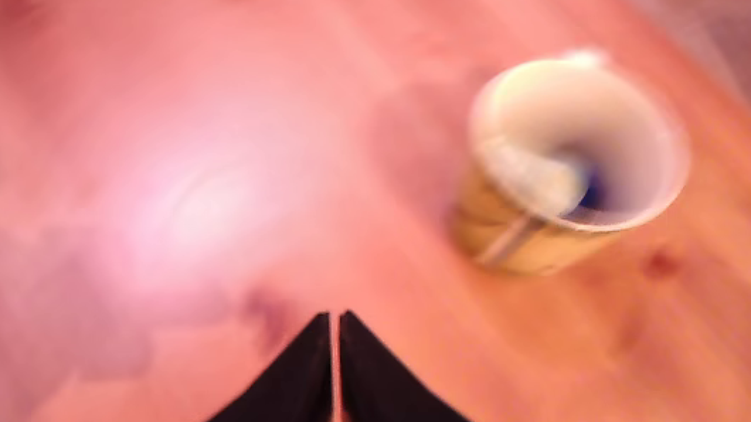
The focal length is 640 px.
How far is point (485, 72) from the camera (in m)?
0.376
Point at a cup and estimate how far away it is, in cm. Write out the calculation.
Location: (547, 111)
Endpoints: (505, 71), (603, 244)
Apparent size = sqrt((603 - 505)**2 + (244 - 71)**2) = 199 px
True size ~ 8.2 cm
Depth = focal length * true size / apparent size = 640 * 8.2 / 199 = 26.4 cm
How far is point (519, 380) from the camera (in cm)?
29.7
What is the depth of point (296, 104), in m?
0.358
